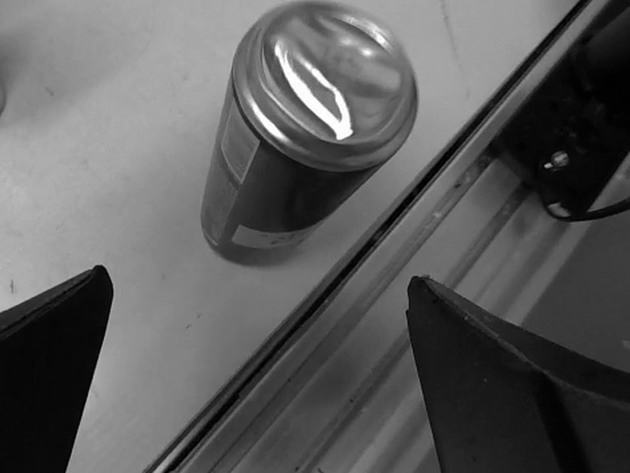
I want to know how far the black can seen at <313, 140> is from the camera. 5.6 inches
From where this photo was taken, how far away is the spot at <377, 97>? 5.9 inches
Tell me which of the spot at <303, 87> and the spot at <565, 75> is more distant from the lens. The spot at <565, 75>
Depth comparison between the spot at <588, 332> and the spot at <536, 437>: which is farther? The spot at <588, 332>
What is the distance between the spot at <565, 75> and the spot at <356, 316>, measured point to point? 8.1 inches
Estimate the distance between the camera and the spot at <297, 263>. 11.2 inches
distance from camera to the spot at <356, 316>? 11.2 inches
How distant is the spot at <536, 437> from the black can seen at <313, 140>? 3.6 inches
